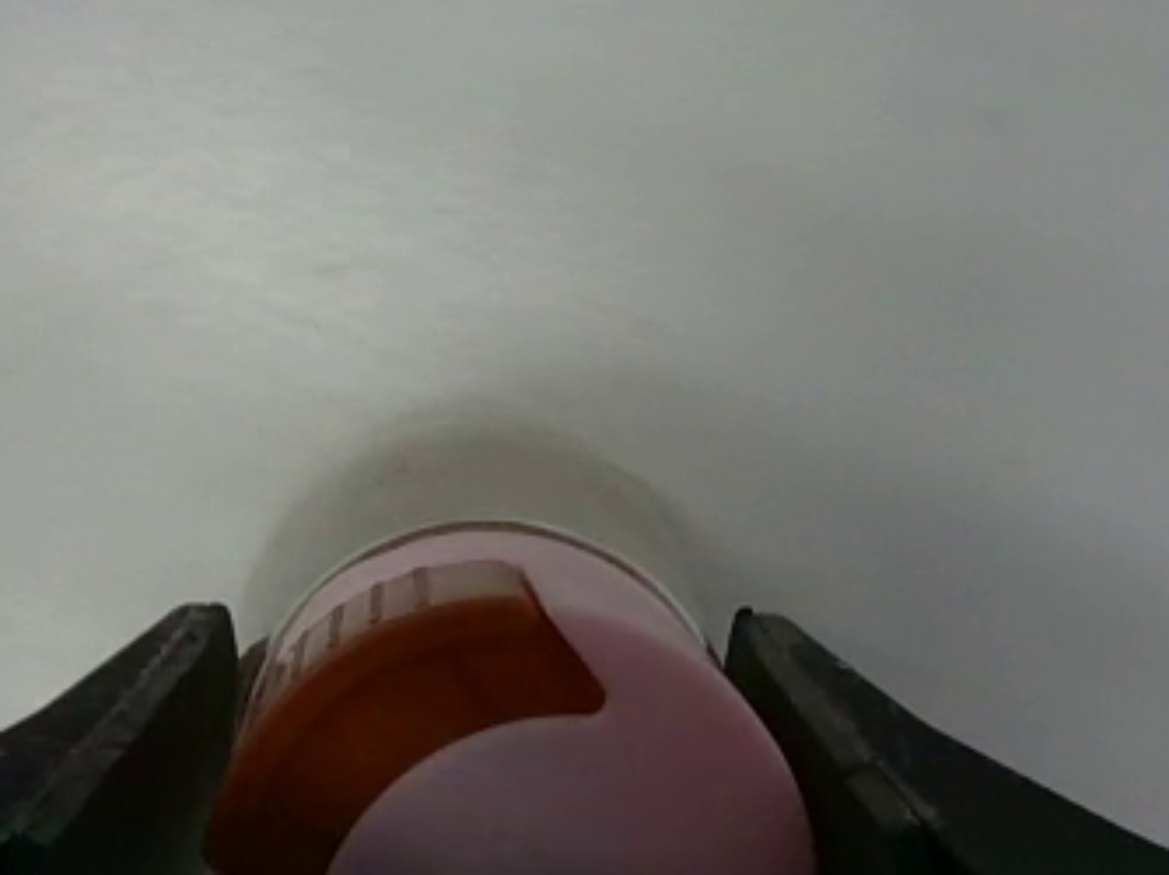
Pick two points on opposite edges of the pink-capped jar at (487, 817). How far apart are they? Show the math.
Real span ≈ 4.6 cm
Edges: (215, 817), (806, 817)
Span in the image = 806 − 215 = 591 px
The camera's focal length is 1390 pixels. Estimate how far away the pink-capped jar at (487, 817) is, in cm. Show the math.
Depth = focal length × real span ÷ span in the image = 1390 × 4.6 ÷ 591 = 10.8 cm
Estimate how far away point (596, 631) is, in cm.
10.5
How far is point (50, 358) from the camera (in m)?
0.210
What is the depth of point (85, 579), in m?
0.211
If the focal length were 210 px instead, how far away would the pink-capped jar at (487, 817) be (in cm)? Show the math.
Depth = focal length × real span ÷ span in the image = 210 × 4.6 ÷ 591 = 1.6 cm
